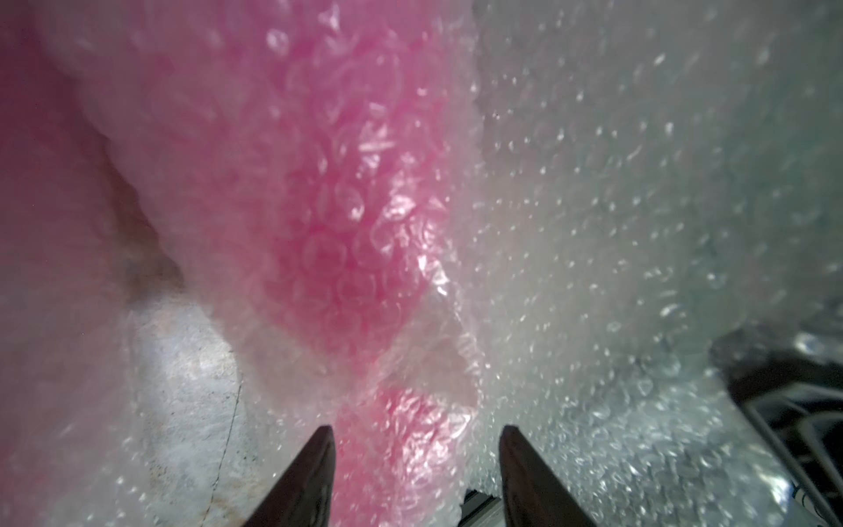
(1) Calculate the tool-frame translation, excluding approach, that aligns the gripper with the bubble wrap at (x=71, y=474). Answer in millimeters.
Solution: The sideways and vertical offset from the gripper's axis to the bubble wrap at (x=71, y=474) is 136 mm to the left and 33 mm down.
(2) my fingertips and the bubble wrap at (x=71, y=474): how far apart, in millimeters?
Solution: The Euclidean distance from the gripper fingertips to the bubble wrap at (x=71, y=474) is 140 mm.
